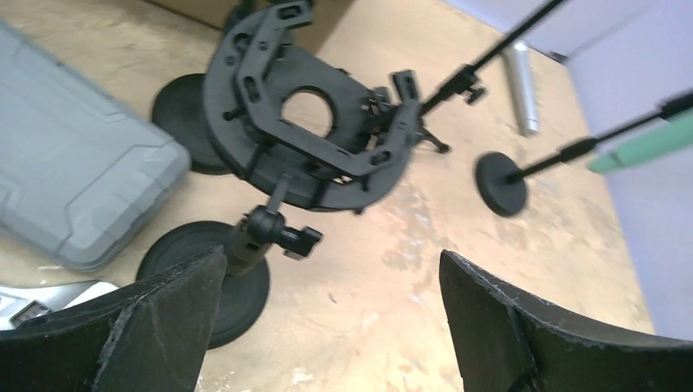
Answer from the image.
The surface at (601,225) lies at roughly 68.7 centimetres from the camera.
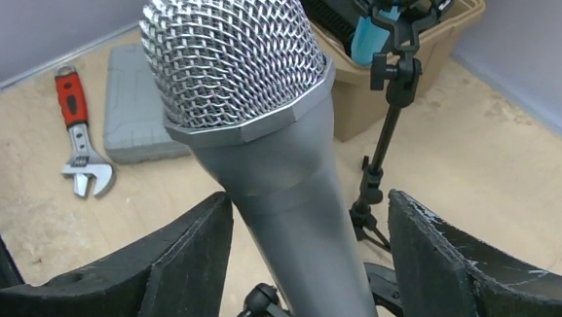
The surface at (17,166) lies at roughly 60.2 centimetres from the camera.
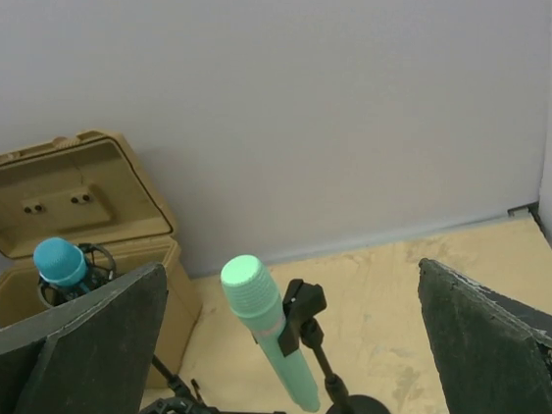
The surface at (120,325) lies at roughly 11.0 centimetres from the camera.
